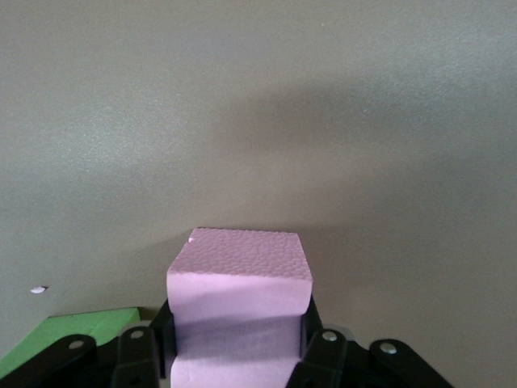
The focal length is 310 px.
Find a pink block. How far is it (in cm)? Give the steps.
Pixel: (239, 284)
Edges: (170, 307), (306, 307)
Apparent size = 306 - 170 = 136 px
Actual size ≈ 5.7 cm
Distance = focal length · actual size / apparent size = 310 · 5.7 / 136 = 13.0 cm
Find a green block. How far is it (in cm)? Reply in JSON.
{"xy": [102, 325], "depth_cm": 17.3}
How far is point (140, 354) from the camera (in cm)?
9.9
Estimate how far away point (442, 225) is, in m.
0.179
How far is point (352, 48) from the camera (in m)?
0.158
